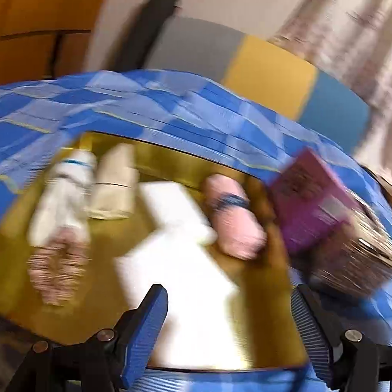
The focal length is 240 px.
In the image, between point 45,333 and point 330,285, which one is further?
point 330,285

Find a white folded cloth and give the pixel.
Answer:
(180, 263)

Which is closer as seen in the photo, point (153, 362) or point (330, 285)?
point (153, 362)

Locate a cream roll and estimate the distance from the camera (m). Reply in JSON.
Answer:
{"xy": [114, 184], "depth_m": 0.269}

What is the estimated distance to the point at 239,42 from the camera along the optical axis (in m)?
0.92

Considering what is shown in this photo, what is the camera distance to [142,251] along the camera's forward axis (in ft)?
0.77

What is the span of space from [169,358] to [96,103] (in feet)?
1.82

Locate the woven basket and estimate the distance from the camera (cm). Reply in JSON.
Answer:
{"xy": [354, 263], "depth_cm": 22.6}

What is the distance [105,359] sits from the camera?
59 millimetres

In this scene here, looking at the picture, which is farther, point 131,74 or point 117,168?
point 131,74

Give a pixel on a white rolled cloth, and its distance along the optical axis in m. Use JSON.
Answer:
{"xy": [64, 200], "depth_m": 0.224}

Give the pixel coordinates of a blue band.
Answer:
(231, 200)

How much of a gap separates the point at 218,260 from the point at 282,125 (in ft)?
2.64

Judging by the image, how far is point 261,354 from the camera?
0.599 feet

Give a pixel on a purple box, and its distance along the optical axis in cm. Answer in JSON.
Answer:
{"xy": [312, 200], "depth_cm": 24.5}

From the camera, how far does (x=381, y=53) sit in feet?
2.70

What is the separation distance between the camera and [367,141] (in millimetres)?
1081

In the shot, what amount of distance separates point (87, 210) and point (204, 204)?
16.3 cm

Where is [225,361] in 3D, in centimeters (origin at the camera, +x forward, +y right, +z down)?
(17.0, 2.1, 14.3)

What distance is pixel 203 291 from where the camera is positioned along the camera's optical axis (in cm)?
22.2

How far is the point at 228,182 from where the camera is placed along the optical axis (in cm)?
33.5

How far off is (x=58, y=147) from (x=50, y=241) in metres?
0.21

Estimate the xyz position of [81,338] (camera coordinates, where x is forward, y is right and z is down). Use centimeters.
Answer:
(15.3, -9.8, 11.0)
